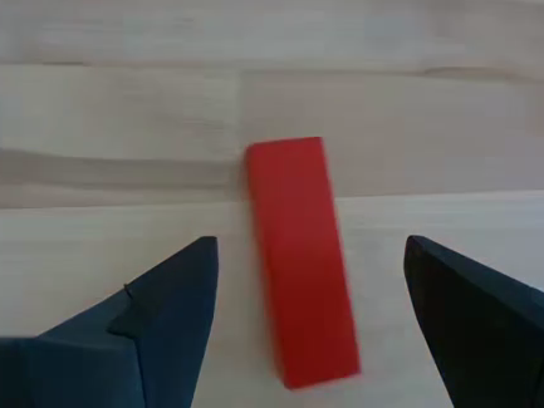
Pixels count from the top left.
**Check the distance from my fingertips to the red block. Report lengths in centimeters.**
2.1 cm.

